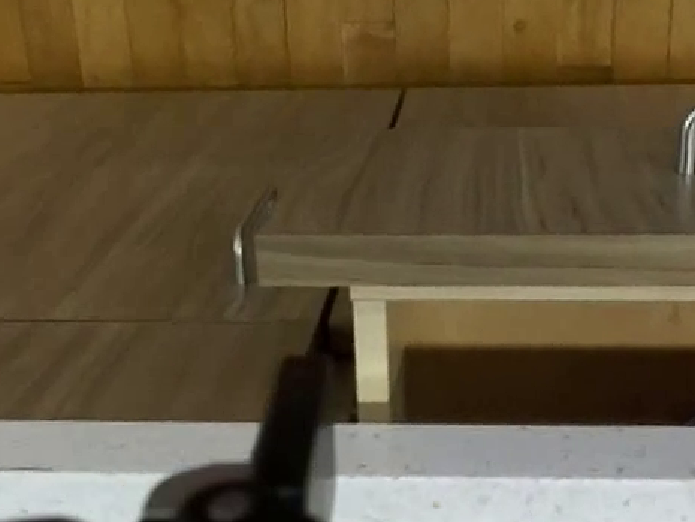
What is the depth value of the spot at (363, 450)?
Around 385 mm.

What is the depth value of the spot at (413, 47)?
Around 1166 mm.

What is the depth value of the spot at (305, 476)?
Around 129 mm.

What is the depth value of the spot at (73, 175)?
Around 881 mm.

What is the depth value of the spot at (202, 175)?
Around 863 mm.

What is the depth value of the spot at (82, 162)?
Around 916 mm.

